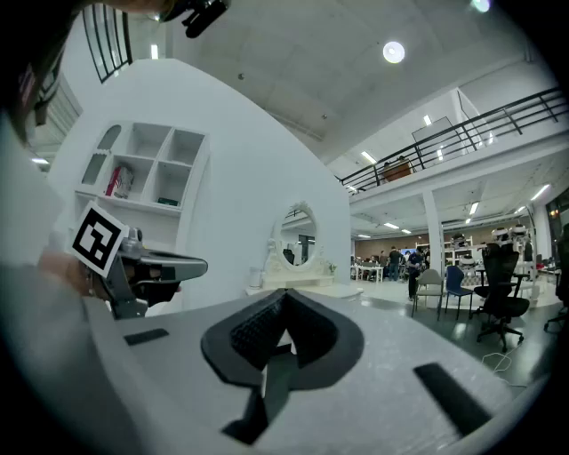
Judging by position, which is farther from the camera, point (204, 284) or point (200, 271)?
point (204, 284)

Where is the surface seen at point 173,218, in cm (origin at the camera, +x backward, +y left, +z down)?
(-82.2, 83.9, -4.2)

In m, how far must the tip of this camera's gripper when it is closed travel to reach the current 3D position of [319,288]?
1.231

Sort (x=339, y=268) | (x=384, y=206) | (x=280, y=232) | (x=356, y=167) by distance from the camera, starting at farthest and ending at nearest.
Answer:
1. (x=356, y=167)
2. (x=384, y=206)
3. (x=339, y=268)
4. (x=280, y=232)

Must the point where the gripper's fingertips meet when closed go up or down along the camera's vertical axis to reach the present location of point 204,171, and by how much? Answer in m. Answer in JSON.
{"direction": "up", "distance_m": 0.503}

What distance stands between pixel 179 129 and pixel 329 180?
5.758 feet

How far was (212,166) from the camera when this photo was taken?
1.051 meters

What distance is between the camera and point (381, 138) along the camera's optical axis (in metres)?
3.585

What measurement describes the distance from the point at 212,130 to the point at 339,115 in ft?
15.487

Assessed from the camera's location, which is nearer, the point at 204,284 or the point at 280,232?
the point at 204,284

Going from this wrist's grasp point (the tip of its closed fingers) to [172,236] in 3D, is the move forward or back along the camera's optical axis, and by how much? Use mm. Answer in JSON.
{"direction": "forward", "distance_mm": 695}

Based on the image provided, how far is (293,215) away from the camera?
1.373 metres

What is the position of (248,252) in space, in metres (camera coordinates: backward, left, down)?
(-1.105, 0.325, 0.248)

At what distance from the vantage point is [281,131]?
4.875 feet

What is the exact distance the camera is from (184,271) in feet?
0.536

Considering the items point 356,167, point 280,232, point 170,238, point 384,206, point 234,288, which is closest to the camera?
point 170,238

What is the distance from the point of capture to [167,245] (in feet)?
2.537

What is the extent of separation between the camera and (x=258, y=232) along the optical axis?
3.853 ft

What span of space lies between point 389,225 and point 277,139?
5.550 m

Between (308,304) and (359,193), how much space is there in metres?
4.314

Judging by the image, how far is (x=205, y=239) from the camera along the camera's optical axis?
0.954 m

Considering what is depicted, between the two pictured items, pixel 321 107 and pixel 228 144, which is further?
pixel 321 107

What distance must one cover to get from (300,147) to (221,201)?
3.990 ft

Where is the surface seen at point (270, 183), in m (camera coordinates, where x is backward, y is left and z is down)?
(-1.305, 0.158, -0.406)

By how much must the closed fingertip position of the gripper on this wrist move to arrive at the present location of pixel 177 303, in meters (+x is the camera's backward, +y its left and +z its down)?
(-0.588, 0.753, 0.503)

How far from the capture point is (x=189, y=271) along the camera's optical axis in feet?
0.559

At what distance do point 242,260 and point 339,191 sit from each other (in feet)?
5.164
